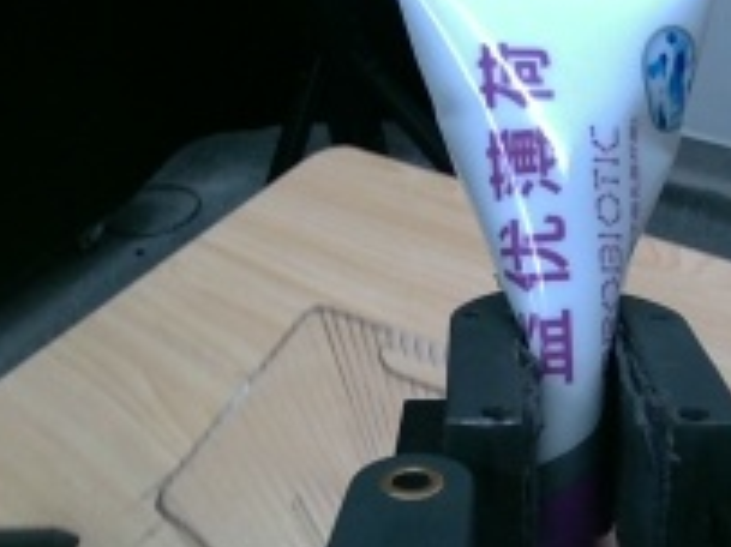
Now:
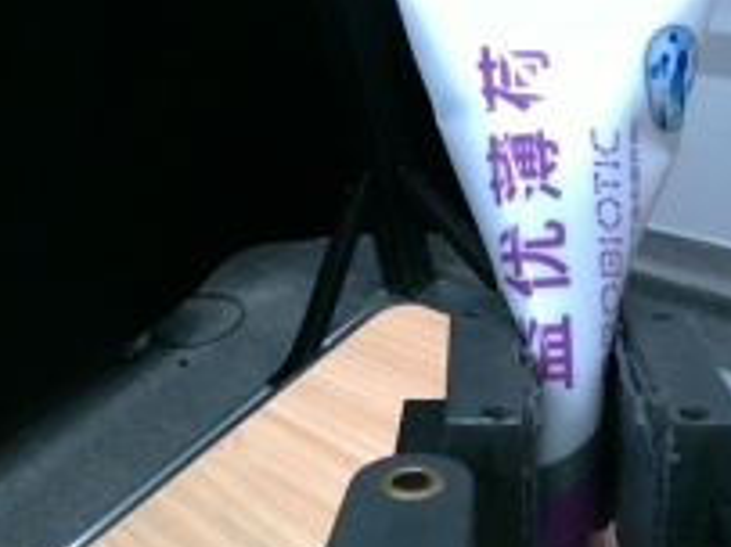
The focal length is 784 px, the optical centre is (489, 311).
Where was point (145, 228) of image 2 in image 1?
[94, 113]
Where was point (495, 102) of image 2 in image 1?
moved
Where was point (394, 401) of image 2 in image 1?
[324, 229]
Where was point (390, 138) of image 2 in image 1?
[341, 19]
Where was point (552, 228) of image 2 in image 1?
moved
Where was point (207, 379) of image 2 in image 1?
hidden
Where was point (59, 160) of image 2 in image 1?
out of view
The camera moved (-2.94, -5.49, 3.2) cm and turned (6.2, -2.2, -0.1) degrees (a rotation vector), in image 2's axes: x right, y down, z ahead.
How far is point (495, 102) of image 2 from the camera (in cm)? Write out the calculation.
Match in image 1: it moved, so can't triangulate
Depth ~ 8.2 cm
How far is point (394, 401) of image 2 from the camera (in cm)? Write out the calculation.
Match in image 1: (324, 229)
Lens distortion: small
Without the rotation = (324, 229) rotated by (-6.2, 2.2, 0.1) degrees = (356, 314)
Parallax in y = 314 - 401 = -87 px
Pixels from centre = 314 - 311 = 3 px
Depth = (focal length * move down - pixels from centre * move ahead) / parallax = (784 * (-5.49) - 3 * 3.2) / (-87) = (-4304.16 - 9.6) / (-87) = -4313.76 / (-87) = 49.6 cm
